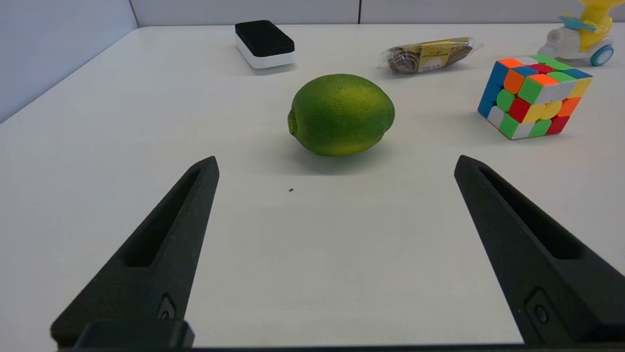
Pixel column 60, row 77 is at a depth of 41 cm.
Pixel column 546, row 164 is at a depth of 27 cm.
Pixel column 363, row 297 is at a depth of 18 cm.
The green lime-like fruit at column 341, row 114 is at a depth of 24 cm.
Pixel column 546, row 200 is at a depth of 24 cm.
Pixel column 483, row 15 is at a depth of 57 cm.
